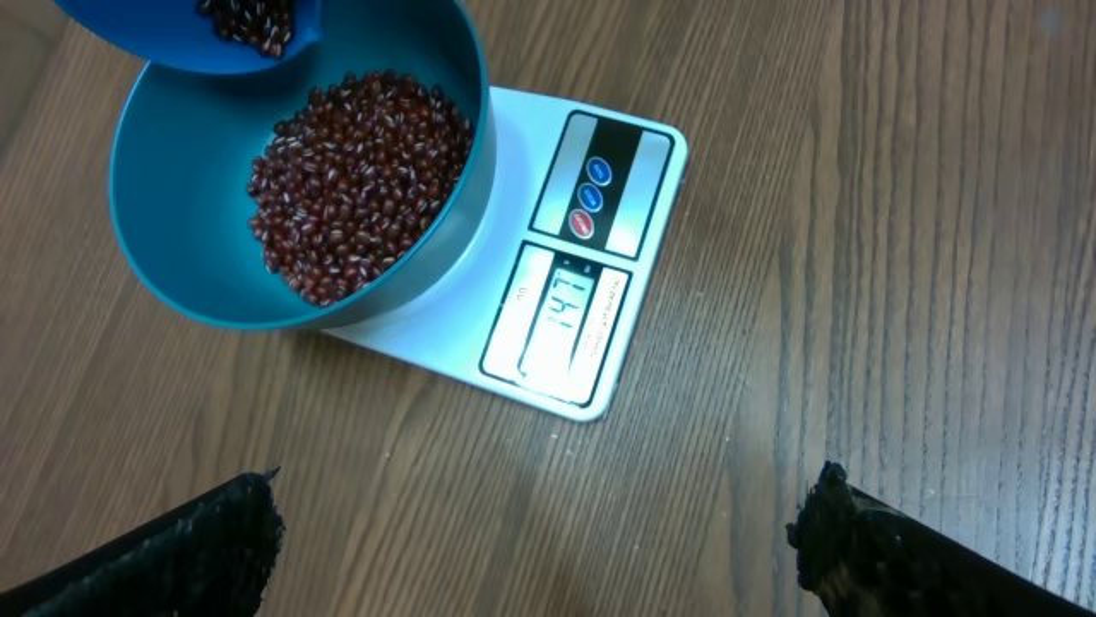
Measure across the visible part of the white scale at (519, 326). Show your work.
True size ≈ 15.0 cm
Edge pixels: (465, 381), (559, 100)
Size in pixels = √((559 − 465)² + (381 − 100)²) = 296 px
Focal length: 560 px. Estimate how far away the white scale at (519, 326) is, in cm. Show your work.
Distance = focal length × true size / size in pixels = 560 × 15.0 / 296 = 28.4 cm
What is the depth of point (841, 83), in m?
0.28
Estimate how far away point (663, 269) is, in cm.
27.7
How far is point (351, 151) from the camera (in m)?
0.26
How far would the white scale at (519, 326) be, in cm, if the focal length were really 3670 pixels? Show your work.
Distance = focal length × true size / size in pixels = 3670 × 15.0 / 296 = 186.0 cm
